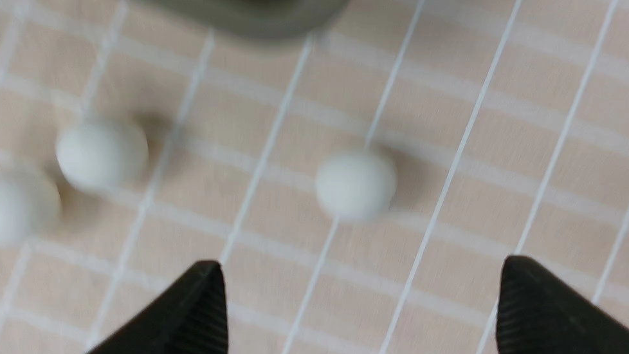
The camera sees the ball located at column 355, row 181 at a depth of 10.8 inches.
For the ball located at column 355, row 181, the width is 1.5 inches.
